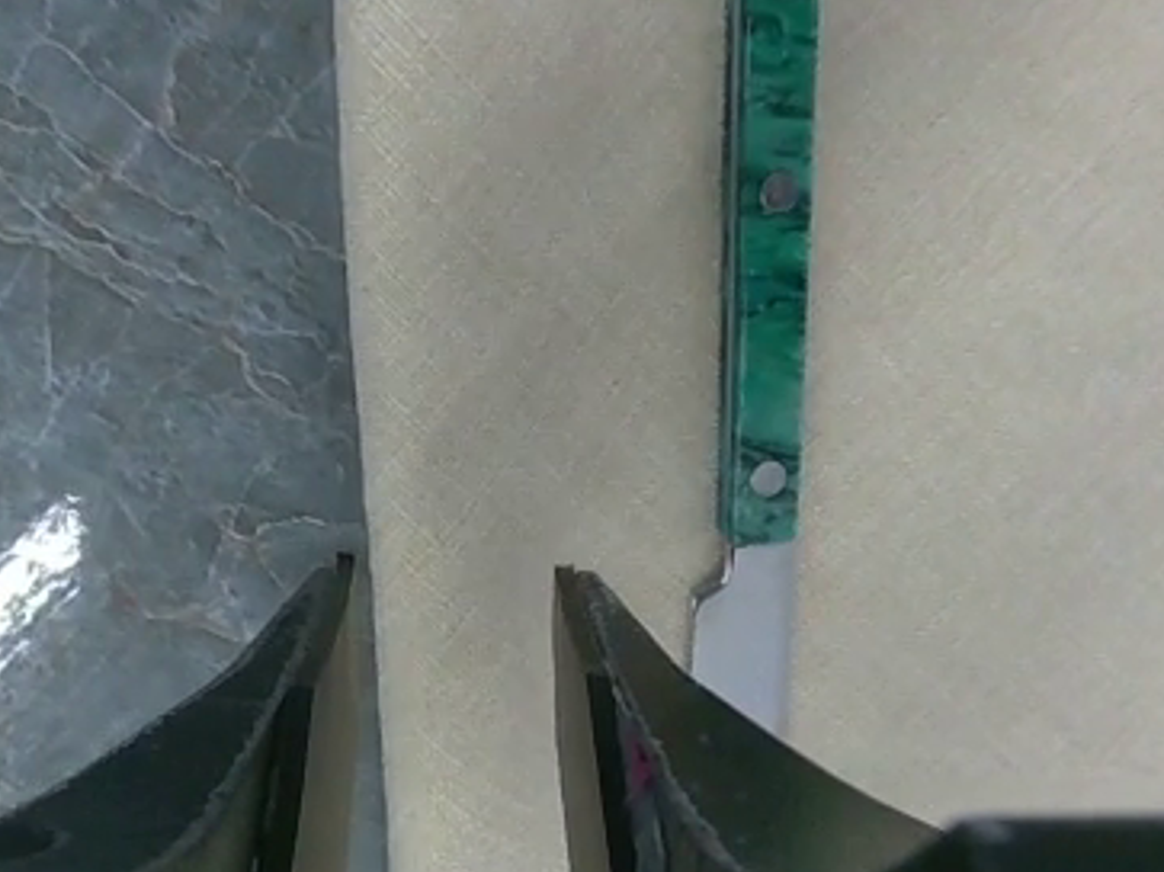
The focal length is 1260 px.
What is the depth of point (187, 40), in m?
0.17
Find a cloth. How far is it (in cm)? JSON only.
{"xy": [1159, 386], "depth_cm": 22.4}
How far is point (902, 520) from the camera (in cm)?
22.1
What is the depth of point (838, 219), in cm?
20.1
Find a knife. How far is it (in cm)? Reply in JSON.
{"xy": [745, 610], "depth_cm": 22.0}
